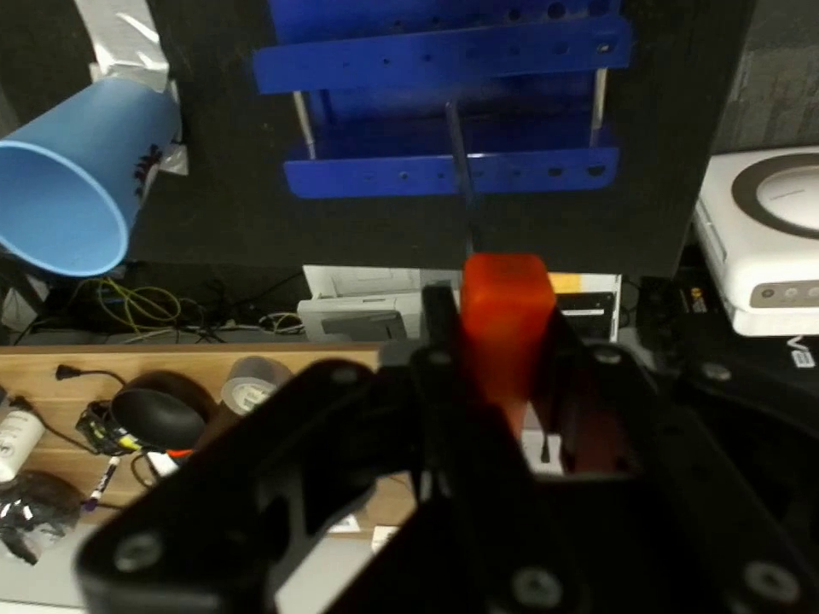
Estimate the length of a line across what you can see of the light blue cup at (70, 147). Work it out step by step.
Physical span: about 13.0 cm
Edge pixels: (23, 258), (99, 81)
Apparent span = sqrt((99 - 23)^2 + (258 - 81)^2) = 193 px
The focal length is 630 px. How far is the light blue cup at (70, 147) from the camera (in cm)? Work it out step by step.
Depth = focal length * physical span / apparent span = 630 * 13.0 / 193 = 42.4 cm
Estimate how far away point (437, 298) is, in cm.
15.8
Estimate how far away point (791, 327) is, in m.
1.021
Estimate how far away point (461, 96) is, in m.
0.406
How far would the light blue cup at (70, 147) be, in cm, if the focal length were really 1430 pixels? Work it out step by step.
Depth = focal length * physical span / apparent span = 1430 * 13.0 / 193 = 96.3 cm
